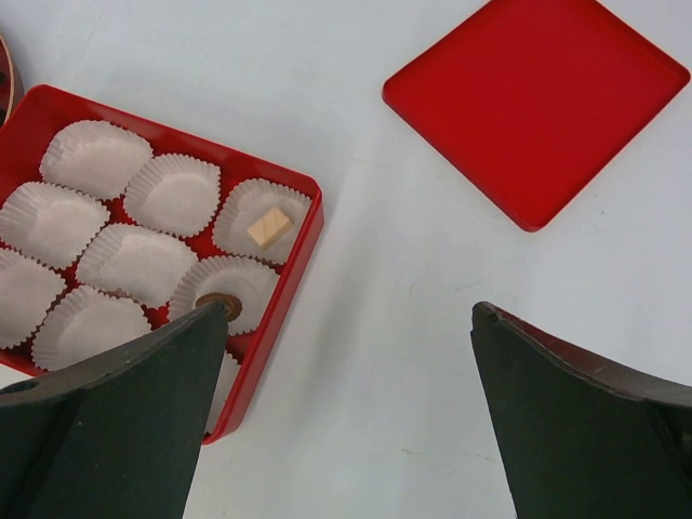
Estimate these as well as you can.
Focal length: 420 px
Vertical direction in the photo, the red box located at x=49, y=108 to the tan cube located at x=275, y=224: down.
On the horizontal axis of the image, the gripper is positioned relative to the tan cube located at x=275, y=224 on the right.
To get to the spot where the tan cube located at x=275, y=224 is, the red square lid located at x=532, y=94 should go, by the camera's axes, 9 in to the left, 5 in down and 2 in back.
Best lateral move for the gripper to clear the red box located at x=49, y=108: right.
